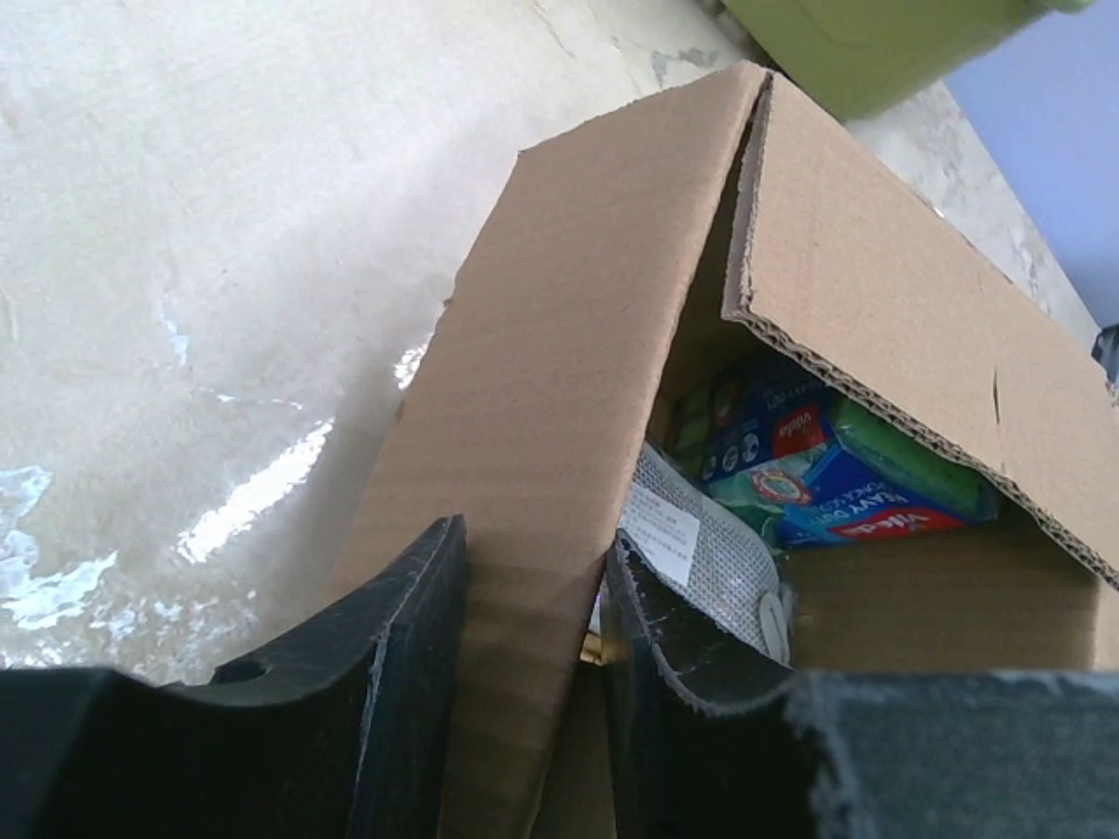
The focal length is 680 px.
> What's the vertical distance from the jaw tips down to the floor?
161mm
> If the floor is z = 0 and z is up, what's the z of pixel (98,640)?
0mm
